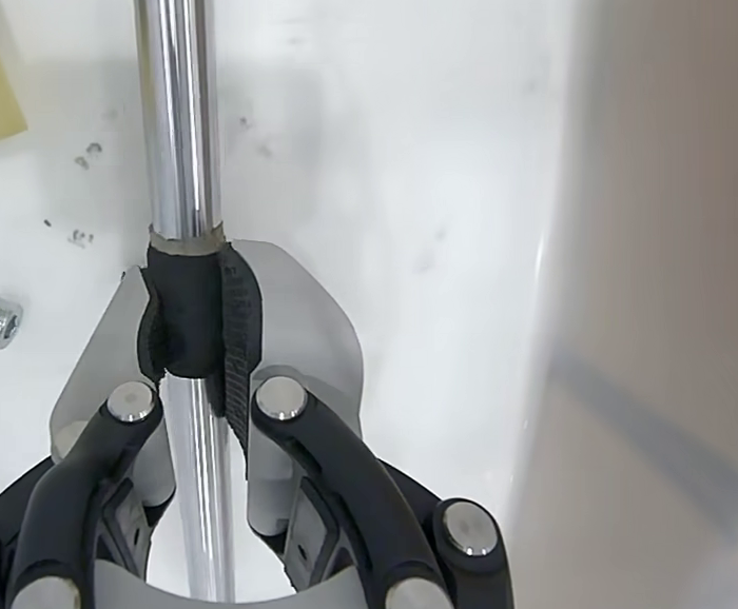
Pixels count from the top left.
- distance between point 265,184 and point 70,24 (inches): 2
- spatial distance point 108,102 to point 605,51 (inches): 5
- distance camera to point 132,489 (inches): 3
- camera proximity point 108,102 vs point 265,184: point 108,102
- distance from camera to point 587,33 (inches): 5
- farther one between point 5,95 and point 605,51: point 605,51
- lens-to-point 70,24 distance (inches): 4
